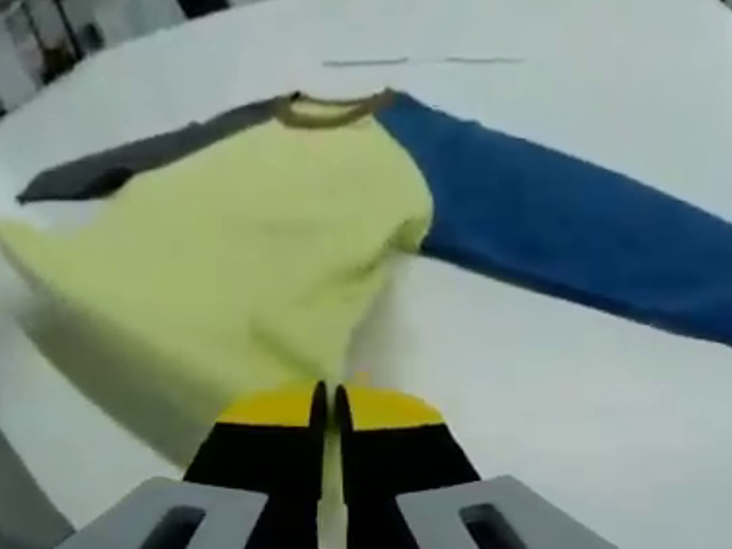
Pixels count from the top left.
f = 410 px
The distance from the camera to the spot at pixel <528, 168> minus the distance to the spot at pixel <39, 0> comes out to -325.3 cm.
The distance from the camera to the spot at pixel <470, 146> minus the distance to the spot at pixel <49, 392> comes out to 8.4 cm.
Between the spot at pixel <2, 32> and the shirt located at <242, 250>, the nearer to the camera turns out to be the shirt located at <242, 250>.
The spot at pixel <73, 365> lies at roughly 24.6 cm from the camera.
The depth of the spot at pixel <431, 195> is 28.6 cm.
